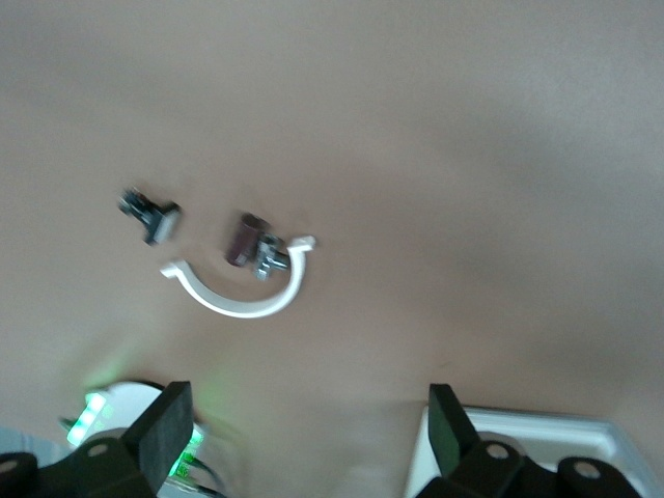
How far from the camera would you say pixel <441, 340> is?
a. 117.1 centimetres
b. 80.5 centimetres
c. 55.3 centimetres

c.

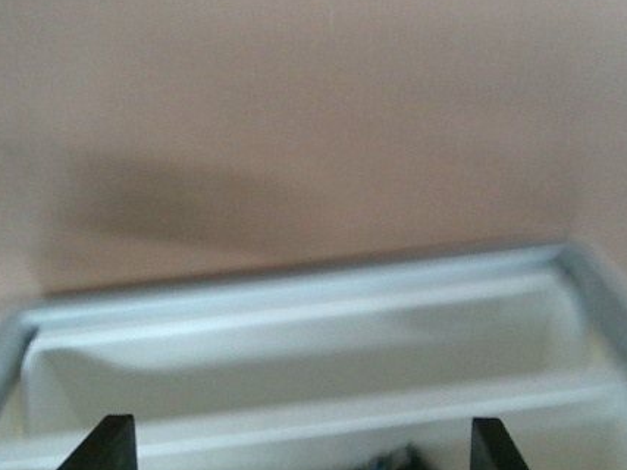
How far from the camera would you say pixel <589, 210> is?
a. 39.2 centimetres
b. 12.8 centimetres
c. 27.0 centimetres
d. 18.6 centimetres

c.

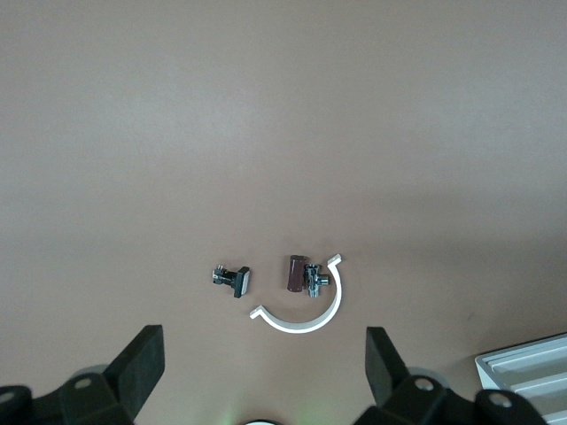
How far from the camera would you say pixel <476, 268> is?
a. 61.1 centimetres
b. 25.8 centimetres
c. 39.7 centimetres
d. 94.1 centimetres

a.

